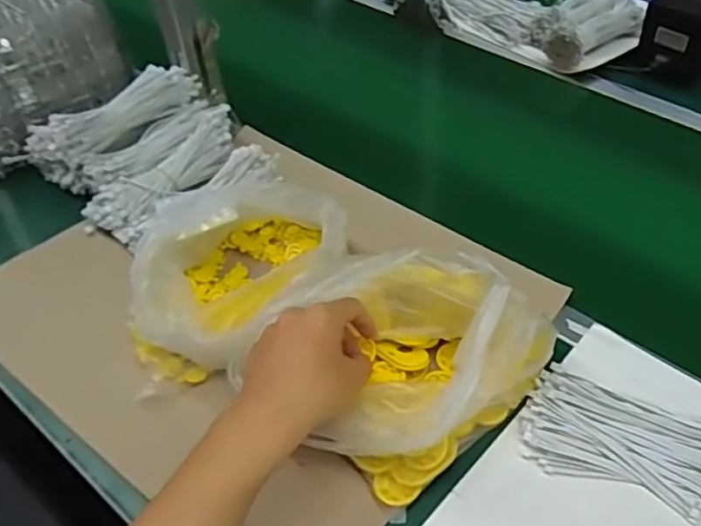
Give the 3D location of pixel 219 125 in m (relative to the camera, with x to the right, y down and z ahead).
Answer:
(-0.147, -0.162, 0.796)

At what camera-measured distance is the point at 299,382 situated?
1.488 ft

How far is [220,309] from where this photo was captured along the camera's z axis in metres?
0.575

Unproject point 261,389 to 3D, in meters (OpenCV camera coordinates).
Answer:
(-0.057, 0.086, 0.462)

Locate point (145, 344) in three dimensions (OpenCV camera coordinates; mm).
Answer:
(-170, 69, 599)

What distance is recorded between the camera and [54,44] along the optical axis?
79.3cm

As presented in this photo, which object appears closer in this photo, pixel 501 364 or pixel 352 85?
pixel 501 364

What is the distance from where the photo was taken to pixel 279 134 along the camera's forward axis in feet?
5.850

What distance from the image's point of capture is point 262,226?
721 millimetres

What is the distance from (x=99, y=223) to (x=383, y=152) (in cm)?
113.5

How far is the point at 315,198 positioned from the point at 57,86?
1.202ft

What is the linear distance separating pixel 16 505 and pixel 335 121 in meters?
1.122

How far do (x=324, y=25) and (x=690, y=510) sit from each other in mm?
1476

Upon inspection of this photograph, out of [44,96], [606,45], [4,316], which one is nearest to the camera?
[4,316]

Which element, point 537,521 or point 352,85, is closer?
point 537,521

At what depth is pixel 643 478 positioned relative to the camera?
18.66 inches

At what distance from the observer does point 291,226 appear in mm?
716

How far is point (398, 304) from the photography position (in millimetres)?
577

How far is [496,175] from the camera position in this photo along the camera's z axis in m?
1.248

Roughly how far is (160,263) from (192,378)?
0.105 m

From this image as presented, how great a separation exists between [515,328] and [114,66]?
0.623m

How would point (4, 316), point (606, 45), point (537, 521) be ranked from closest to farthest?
point (537, 521) < point (4, 316) < point (606, 45)

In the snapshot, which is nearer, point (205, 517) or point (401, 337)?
point (205, 517)
